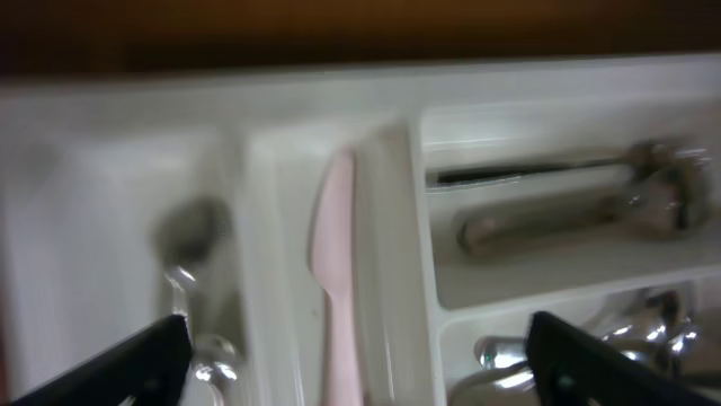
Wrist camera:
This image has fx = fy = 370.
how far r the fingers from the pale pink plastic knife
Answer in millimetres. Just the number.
118

